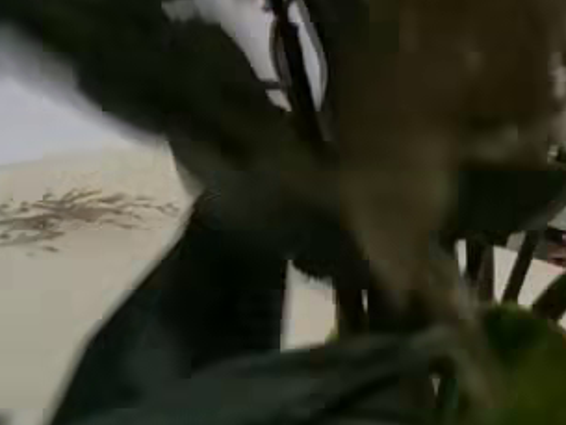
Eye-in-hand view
Q1. the point at (21,264) vs the point at (54,43), which is further away
A1. the point at (21,264)

Q2. which one is more distant the point at (84,182) or the point at (71,8)
A2. the point at (84,182)

Q3. How far into the scene is the point at (127,80), counting from the camera (centimetres)?
A3. 8.2 cm

Q4. depth from camera for the point at (270,312)
In centimetres, please.
A4. 8.8 cm

